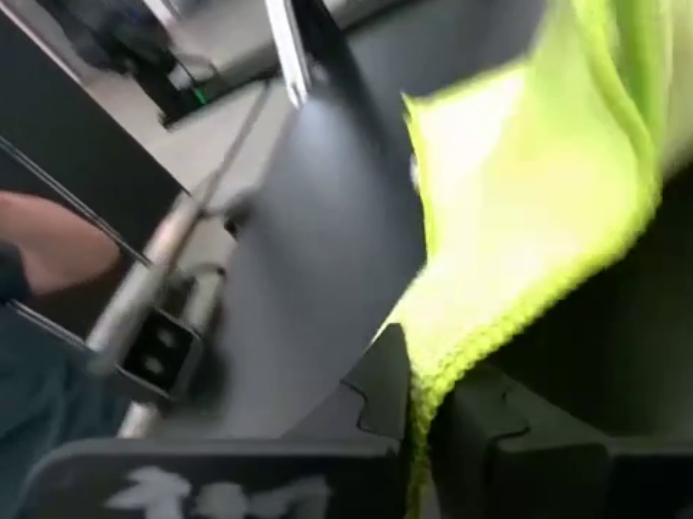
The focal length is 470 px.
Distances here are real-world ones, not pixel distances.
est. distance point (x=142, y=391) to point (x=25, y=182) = 84.7 inches
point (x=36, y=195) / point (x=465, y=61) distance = 85.8 inches
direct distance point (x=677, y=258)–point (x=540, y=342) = 2.4 inches
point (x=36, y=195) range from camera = 79.5 inches
